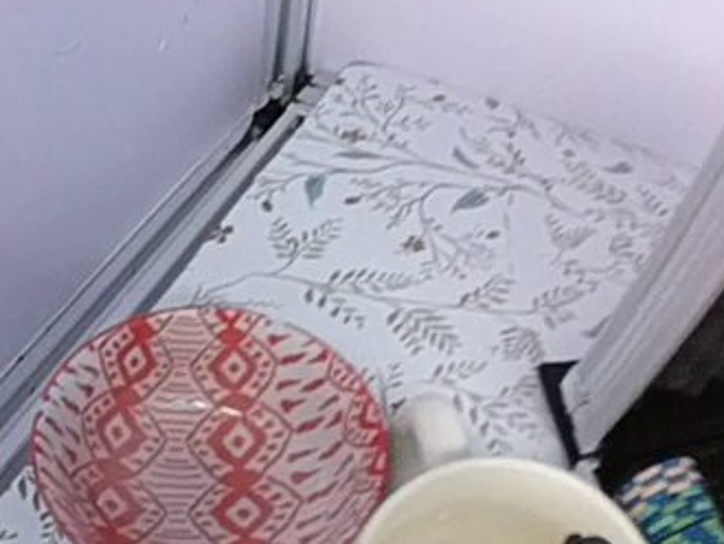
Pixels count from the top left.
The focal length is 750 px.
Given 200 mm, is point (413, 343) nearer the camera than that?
No.
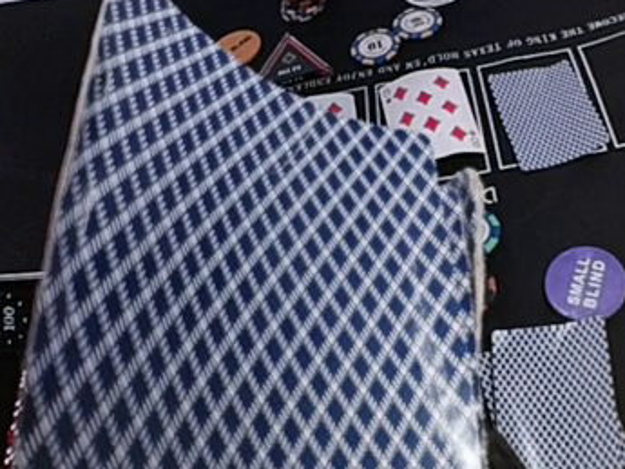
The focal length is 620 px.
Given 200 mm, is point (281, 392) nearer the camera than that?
Yes.
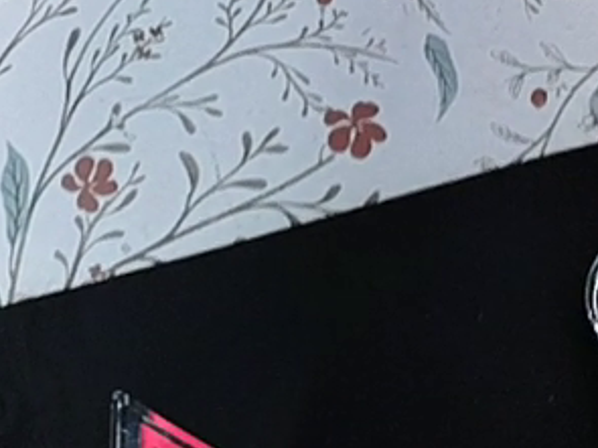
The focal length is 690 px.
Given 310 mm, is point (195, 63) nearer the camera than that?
Yes.
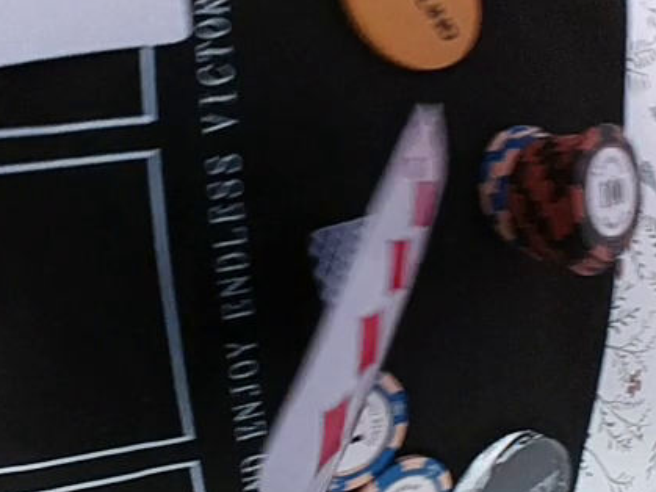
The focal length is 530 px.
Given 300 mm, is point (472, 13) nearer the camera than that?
Yes.
